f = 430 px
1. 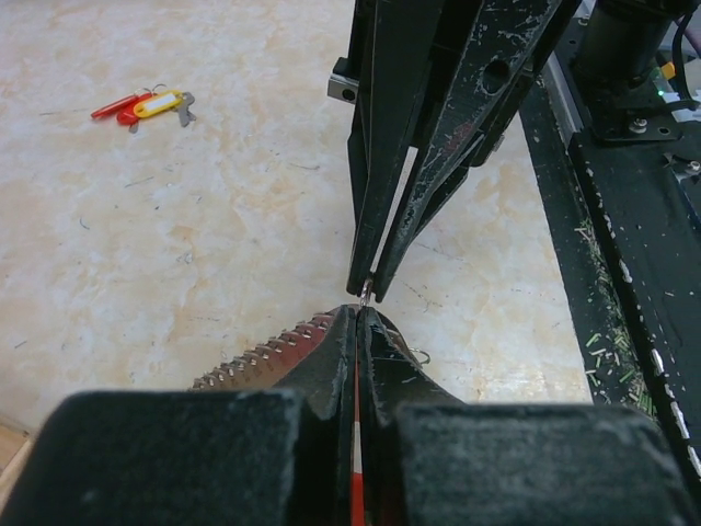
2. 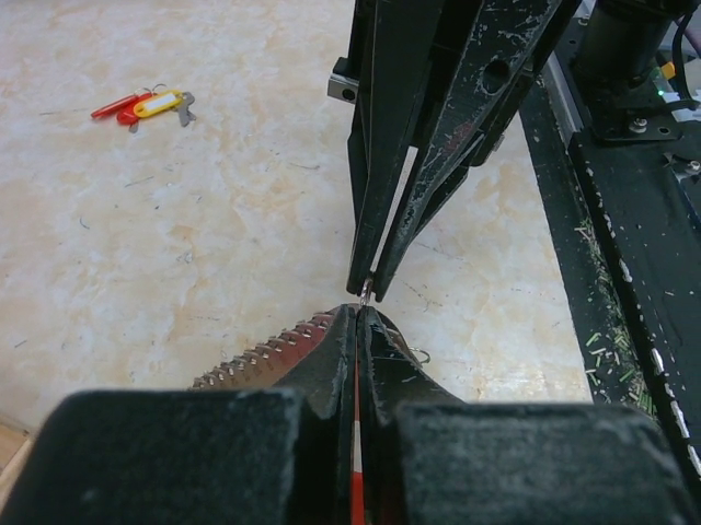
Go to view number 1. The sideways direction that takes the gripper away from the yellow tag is right.
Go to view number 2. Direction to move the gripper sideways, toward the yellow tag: left.
